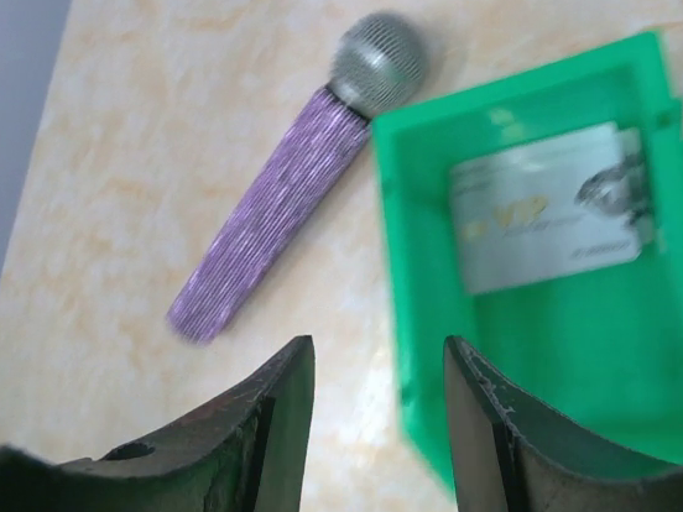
Tell which is farther away: the point at (490, 214) or the point at (611, 448).
The point at (490, 214).
How distant is the green bin at (599, 344) from the silvery credit card at (547, 223)? In millimeters, please.
65 mm.
Checking: how far is the green bin at (599, 344) from my camera right now? In millimeters, please.
248 mm.
is the point at (146, 184) behind the silvery credit card at (547, 223) depth-wise
(yes/no)
Yes.
Depth check: which is nearer the camera, the point at (415, 224) or the point at (512, 508)?
The point at (512, 508).
what is distance of the point at (193, 299) to the camera
In millimeters, please.
353 mm.
